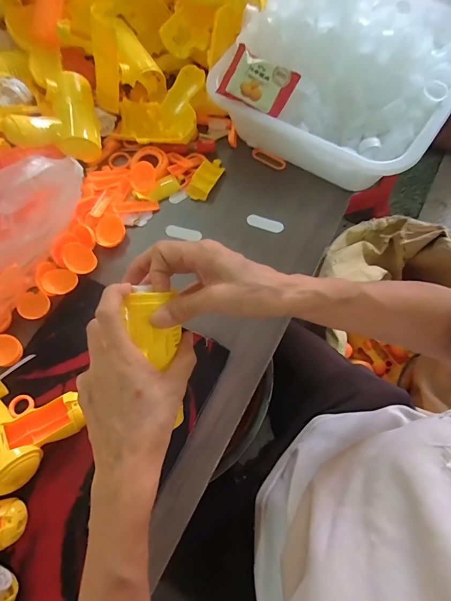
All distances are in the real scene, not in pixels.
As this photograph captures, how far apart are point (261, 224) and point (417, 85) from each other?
0.253m

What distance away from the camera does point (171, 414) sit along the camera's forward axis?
0.274 metres

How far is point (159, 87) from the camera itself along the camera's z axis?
0.542 m

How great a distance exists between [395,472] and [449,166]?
161.9 centimetres

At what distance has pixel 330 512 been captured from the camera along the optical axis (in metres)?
0.296

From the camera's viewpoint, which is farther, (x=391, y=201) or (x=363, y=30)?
(x=391, y=201)

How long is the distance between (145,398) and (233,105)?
0.393 meters

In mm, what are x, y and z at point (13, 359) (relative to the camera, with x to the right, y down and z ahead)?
(-248, 69, 416)

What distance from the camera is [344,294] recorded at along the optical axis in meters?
0.305

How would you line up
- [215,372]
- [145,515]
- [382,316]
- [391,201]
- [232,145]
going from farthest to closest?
[391,201] → [232,145] → [215,372] → [382,316] → [145,515]

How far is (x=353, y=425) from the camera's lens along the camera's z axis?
1.401 feet

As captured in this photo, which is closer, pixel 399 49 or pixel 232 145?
pixel 399 49

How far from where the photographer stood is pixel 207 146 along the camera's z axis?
0.536 meters

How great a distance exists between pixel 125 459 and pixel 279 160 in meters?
0.452

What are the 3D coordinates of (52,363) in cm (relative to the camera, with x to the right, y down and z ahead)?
(-21.4, 7.9, 44.2)

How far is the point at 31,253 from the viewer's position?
1.399ft

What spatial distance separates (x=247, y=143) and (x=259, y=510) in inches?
19.67

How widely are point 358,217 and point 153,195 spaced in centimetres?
103.1

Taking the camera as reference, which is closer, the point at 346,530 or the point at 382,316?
the point at 346,530

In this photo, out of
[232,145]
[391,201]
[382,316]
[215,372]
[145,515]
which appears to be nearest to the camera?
[145,515]

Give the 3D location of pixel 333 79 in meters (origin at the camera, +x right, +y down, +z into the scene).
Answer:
(0.143, -0.292, 0.471)

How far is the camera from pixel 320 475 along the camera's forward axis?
0.361m

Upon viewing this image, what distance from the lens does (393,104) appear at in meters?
0.454
